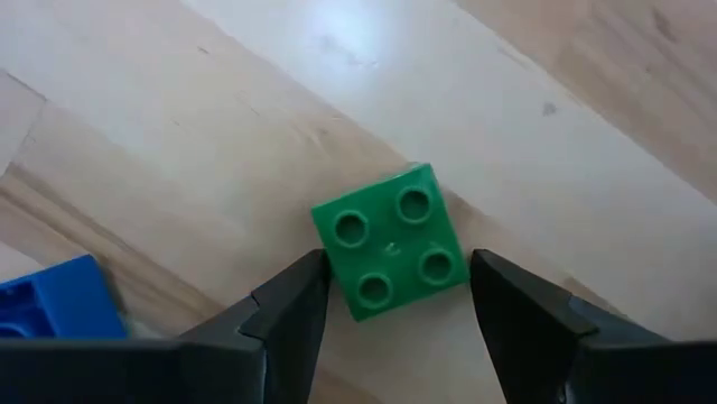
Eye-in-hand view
[request] what is distance of the spot at (674,76) to the camera
Report lengths in centimetres. No need to be exact.
[reply] 11 centimetres
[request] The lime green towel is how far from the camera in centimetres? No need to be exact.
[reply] not visible
